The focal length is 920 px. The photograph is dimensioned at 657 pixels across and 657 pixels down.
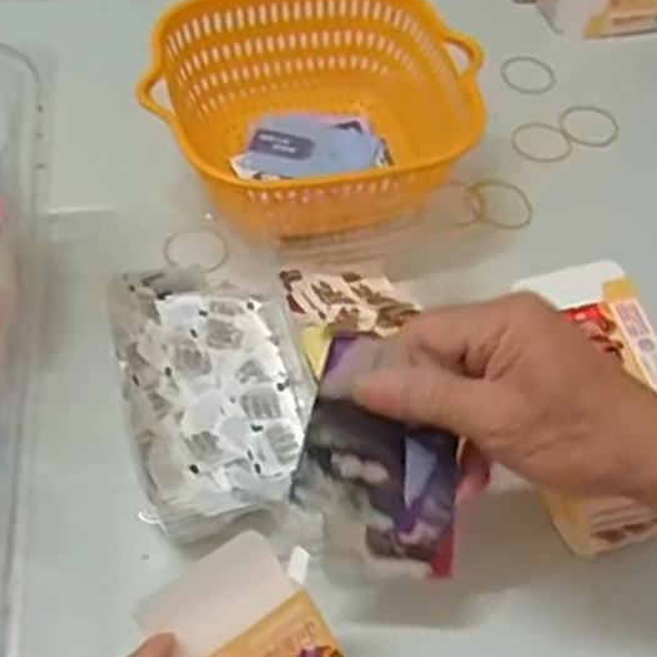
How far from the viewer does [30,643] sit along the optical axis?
44.5 centimetres

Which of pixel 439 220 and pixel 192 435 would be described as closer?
pixel 192 435

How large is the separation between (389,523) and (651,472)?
0.123 meters

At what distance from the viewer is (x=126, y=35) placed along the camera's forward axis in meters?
0.792

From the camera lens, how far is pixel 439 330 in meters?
0.396

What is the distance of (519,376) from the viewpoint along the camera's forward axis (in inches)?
15.15

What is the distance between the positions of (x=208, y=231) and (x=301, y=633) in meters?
0.318

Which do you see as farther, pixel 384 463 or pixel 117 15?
pixel 117 15

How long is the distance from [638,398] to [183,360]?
0.874 ft

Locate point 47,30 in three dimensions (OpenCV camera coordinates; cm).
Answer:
(-23.7, -25.0, 79.3)

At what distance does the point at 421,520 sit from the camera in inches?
16.80

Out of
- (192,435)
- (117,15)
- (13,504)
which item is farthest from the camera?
(117,15)

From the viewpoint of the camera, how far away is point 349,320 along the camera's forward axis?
568mm

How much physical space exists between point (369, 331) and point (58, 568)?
22.2 centimetres

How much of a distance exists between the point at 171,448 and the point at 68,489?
59 mm

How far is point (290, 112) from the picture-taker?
717mm

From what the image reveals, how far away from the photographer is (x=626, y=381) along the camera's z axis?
0.383 m

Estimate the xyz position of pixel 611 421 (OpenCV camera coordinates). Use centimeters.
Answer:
(11.3, 3.7, 36.8)

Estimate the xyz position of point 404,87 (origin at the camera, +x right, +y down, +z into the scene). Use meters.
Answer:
(0.054, -0.172, 0.677)

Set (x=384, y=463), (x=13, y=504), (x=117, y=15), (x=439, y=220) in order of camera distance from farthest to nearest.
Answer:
(x=117, y=15) → (x=439, y=220) → (x=384, y=463) → (x=13, y=504)

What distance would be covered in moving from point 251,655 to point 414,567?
0.305ft

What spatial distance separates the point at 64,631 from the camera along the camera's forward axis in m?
0.453

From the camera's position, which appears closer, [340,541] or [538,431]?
[538,431]
